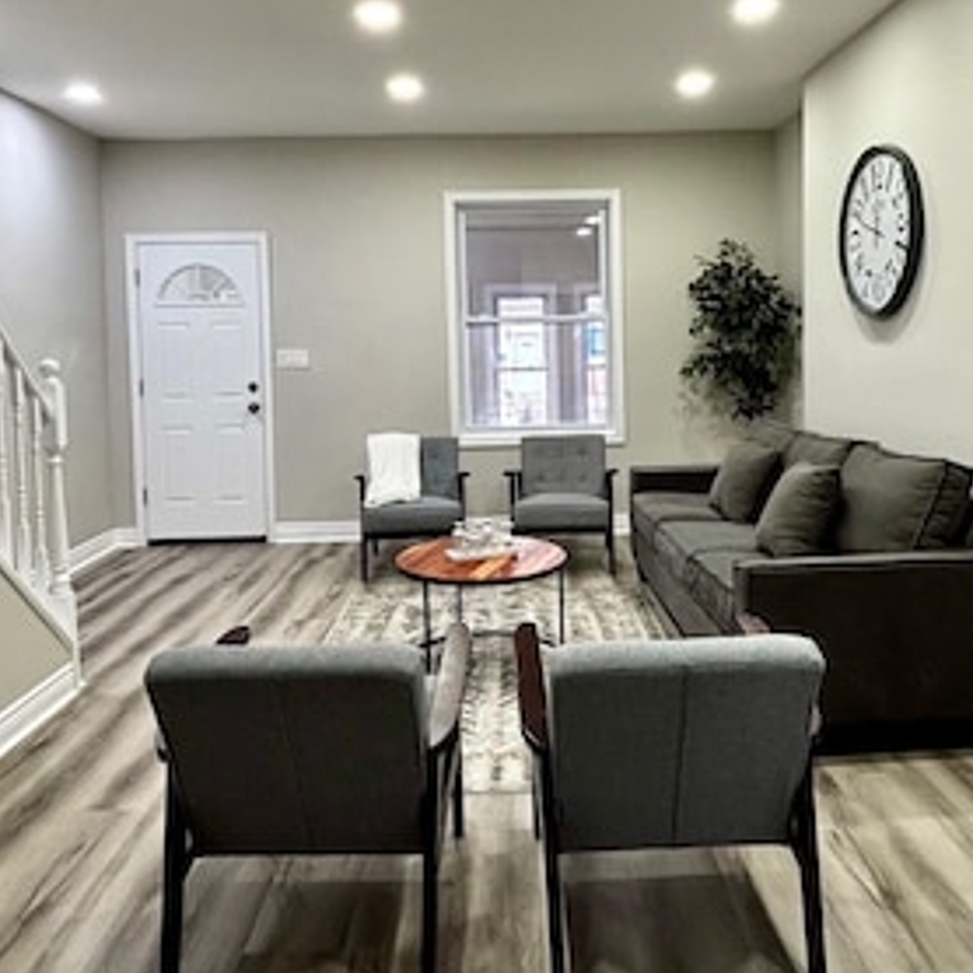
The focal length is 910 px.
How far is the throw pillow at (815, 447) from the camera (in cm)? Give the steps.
Endpoints: (786, 447), (855, 446)
Real size ≈ 31.6 cm
Size in the image = √((855 − 786)² + (447 − 446)²) = 69 px
Depth = focal length × real size / size in the image = 910 × 31.6 / 69 = 416.8 cm
